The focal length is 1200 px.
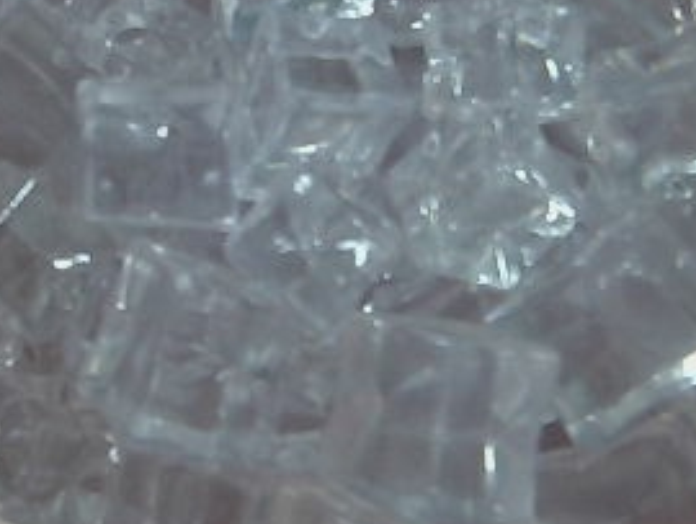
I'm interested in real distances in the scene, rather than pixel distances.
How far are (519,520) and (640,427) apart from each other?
0.90 inches

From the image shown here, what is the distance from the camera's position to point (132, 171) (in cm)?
17.8

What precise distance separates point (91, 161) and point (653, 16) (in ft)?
0.308

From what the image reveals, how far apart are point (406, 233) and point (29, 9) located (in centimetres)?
6.9

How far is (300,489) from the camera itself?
16.0cm

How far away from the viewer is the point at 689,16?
0.200 m

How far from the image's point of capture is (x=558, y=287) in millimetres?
179

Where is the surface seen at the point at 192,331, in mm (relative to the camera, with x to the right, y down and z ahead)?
(-22, 10, 168)

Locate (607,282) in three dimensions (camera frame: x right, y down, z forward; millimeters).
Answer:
(37, 3, 179)

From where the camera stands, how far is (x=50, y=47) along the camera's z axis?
18.5cm

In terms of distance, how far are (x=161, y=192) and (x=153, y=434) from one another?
0.122ft

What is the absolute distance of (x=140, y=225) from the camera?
0.576 ft

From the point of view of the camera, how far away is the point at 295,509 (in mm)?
158

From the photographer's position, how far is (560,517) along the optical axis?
166 millimetres

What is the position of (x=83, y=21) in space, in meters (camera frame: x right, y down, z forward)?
(-0.042, -0.039, 0.188)

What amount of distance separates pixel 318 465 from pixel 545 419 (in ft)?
0.103

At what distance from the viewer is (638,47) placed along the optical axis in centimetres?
20.2
